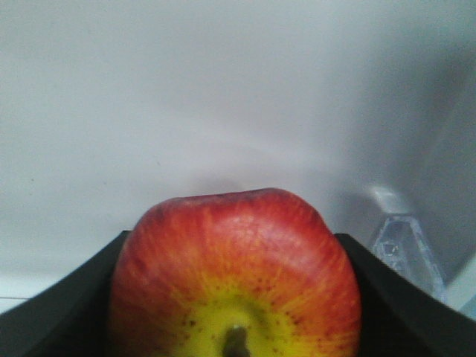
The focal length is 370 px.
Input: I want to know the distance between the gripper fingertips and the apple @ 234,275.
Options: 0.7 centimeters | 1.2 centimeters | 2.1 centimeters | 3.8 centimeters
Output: 3.8 centimeters
